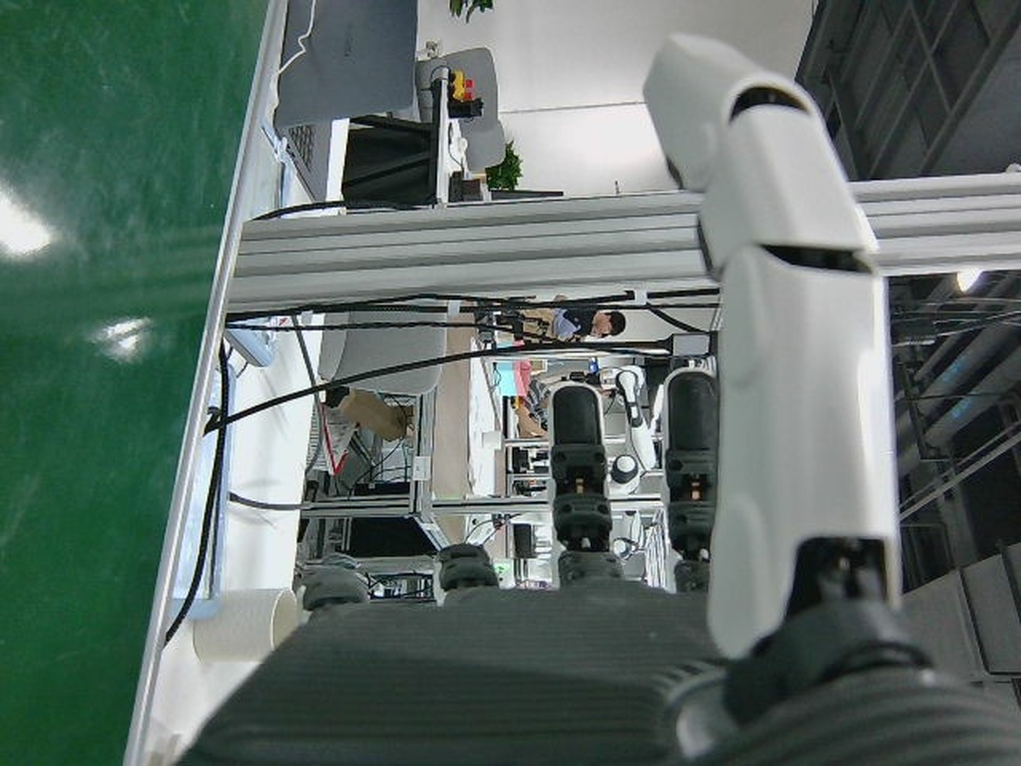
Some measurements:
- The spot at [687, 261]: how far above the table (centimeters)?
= 25
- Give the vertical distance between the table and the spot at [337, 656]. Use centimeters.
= 11
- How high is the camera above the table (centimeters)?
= 14
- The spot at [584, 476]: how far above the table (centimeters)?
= 16
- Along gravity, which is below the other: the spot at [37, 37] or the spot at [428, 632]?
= spot at [37, 37]
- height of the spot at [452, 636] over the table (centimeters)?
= 13
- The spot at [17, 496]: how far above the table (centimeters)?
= 0
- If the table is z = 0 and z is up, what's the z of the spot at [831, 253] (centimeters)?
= 17
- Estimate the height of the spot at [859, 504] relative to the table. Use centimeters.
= 17
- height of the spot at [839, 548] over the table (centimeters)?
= 17
